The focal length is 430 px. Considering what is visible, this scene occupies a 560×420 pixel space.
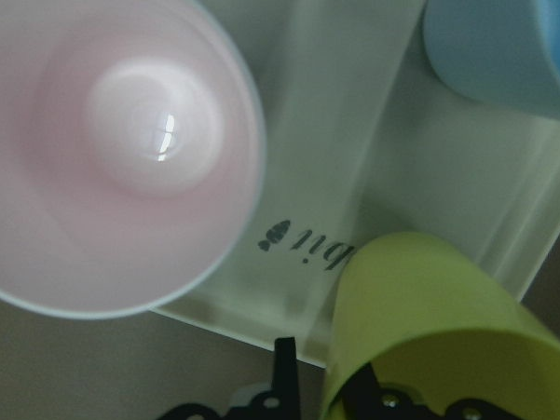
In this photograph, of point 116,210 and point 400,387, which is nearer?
point 116,210

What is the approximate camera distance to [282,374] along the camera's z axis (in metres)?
0.130

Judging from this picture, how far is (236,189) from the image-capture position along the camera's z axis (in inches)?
4.36

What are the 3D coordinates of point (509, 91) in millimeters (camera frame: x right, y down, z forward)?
(64, -33, 120)

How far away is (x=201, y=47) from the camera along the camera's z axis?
127mm

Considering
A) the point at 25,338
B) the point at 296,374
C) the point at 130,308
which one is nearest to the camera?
the point at 130,308

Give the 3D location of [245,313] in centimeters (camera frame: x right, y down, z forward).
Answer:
(-1.5, 4.6, 19.2)

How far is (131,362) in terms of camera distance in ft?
0.643

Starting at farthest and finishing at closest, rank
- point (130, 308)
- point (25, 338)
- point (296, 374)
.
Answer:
1. point (25, 338)
2. point (296, 374)
3. point (130, 308)

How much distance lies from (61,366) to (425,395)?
0.155 m

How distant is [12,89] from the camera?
0.117m

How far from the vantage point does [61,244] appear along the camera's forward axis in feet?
0.389

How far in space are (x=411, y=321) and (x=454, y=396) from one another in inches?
2.40

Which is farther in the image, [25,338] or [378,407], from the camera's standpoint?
[25,338]

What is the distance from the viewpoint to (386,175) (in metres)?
0.183

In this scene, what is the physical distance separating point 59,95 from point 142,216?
0.047m

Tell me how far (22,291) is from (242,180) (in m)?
0.055

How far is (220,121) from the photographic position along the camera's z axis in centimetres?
16.9

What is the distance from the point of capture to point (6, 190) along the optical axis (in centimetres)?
11.5

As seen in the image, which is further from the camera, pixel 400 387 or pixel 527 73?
pixel 400 387

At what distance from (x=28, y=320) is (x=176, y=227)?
0.321 feet

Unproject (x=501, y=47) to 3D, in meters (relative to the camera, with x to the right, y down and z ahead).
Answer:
(0.056, -0.041, 0.109)

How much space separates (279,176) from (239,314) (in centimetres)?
6.4
